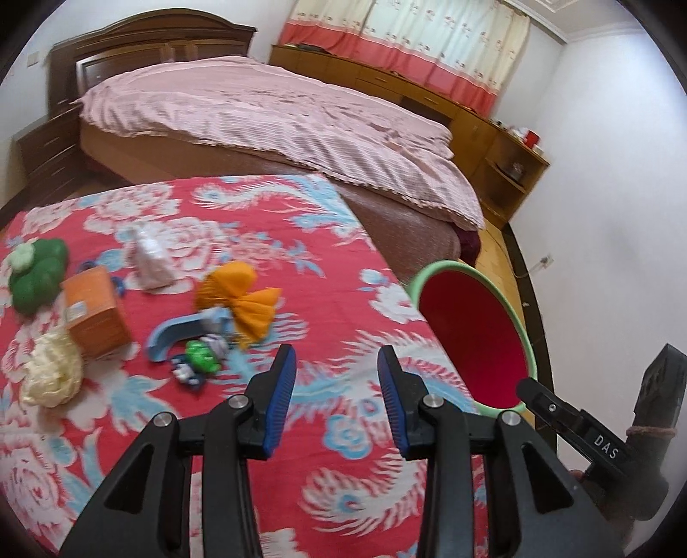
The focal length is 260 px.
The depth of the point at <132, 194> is 10.1 inches.
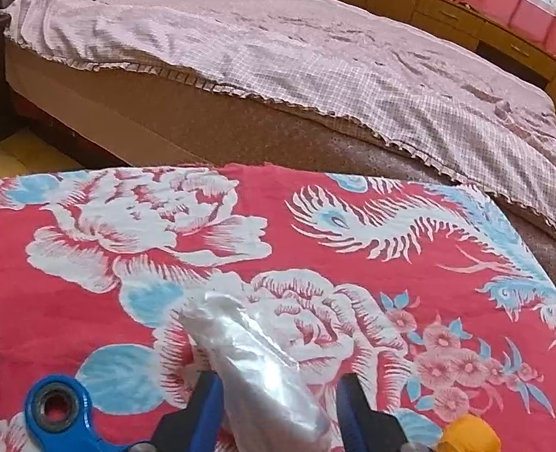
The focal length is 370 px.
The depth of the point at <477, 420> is 4.7 inches.
